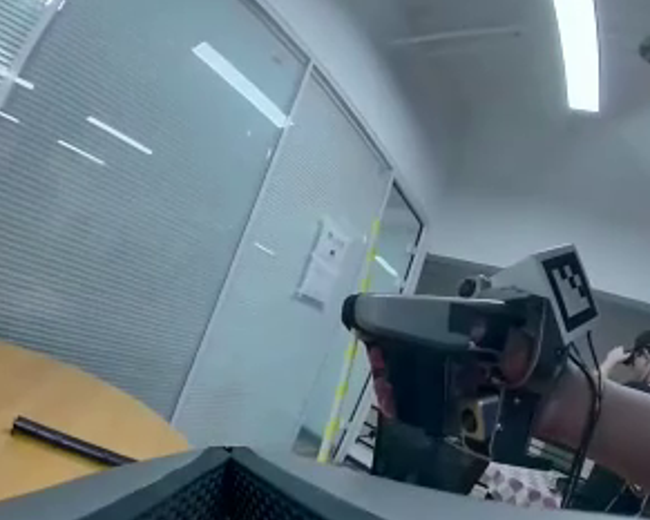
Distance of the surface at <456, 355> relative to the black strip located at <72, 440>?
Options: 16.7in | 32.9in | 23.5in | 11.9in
23.5in
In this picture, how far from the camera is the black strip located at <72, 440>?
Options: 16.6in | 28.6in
16.6in
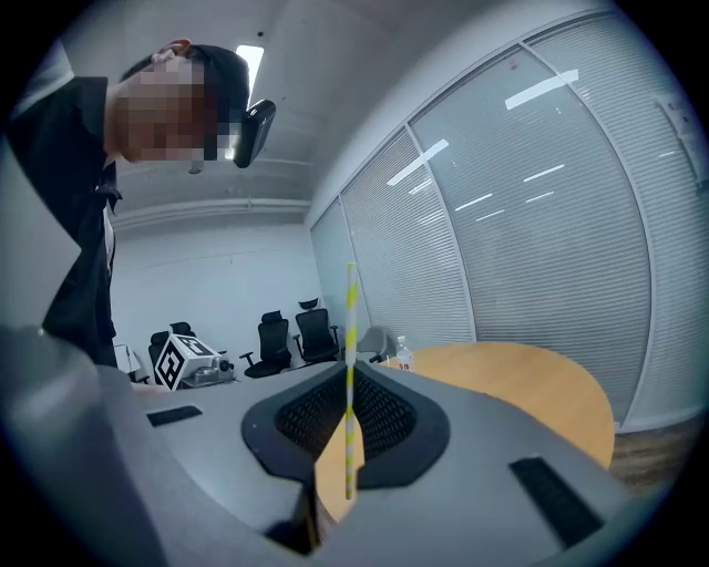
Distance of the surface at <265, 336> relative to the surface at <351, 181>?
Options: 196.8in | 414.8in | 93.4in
93.4in
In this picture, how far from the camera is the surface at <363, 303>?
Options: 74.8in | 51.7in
74.8in
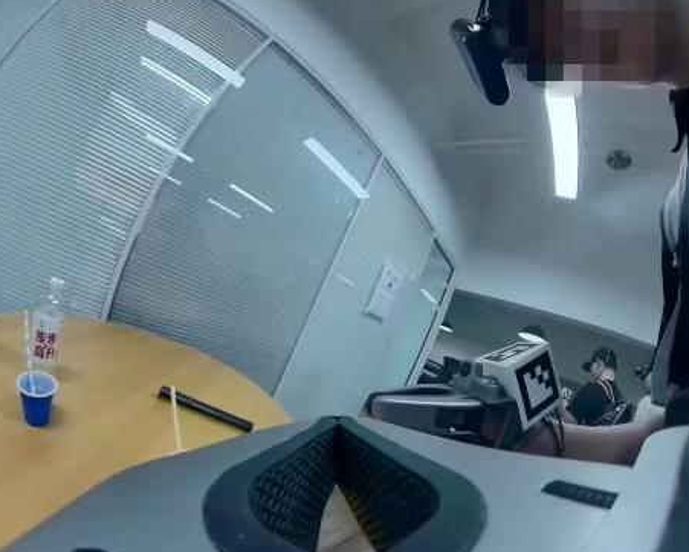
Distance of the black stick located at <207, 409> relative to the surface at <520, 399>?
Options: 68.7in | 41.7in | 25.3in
25.3in
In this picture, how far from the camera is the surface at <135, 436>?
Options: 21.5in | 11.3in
11.3in
